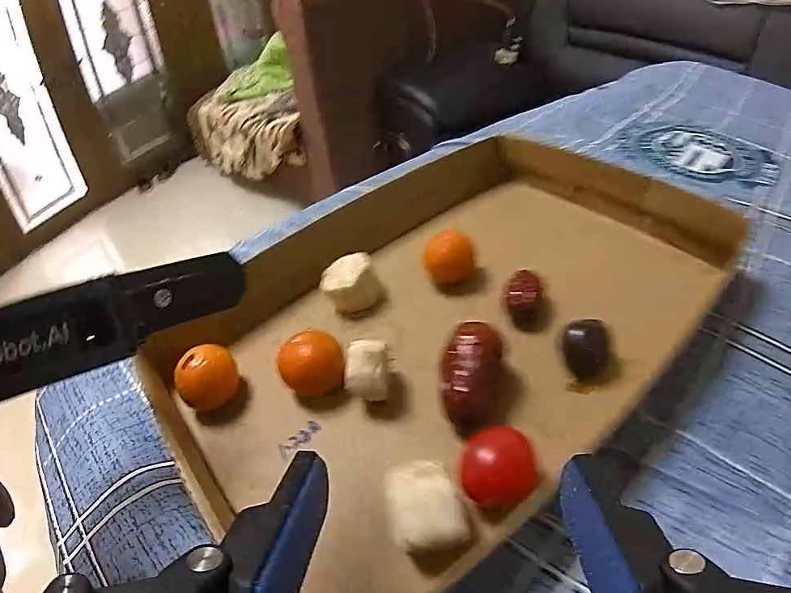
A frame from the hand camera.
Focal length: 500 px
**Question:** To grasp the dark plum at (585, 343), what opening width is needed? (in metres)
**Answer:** approximately 0.024 metres

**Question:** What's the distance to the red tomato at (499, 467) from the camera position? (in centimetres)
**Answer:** approximately 16.9 centimetres

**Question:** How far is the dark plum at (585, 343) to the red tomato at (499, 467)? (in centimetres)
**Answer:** approximately 7.7 centimetres

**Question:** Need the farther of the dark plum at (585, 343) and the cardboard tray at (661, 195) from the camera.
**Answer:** the cardboard tray

